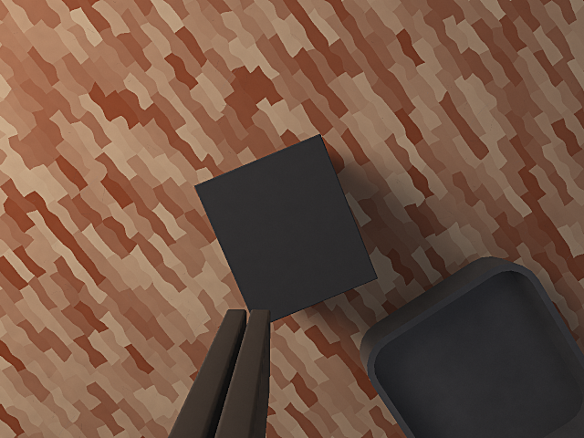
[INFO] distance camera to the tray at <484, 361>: 37 cm.
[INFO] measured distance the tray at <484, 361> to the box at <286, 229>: 25 cm.
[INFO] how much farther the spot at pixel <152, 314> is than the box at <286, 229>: 9 cm.
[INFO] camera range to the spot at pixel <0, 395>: 37 cm.
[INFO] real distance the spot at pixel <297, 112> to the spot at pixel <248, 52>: 7 cm.
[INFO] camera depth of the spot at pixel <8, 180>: 35 cm.
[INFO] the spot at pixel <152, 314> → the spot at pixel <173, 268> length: 5 cm.
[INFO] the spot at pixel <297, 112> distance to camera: 35 cm.
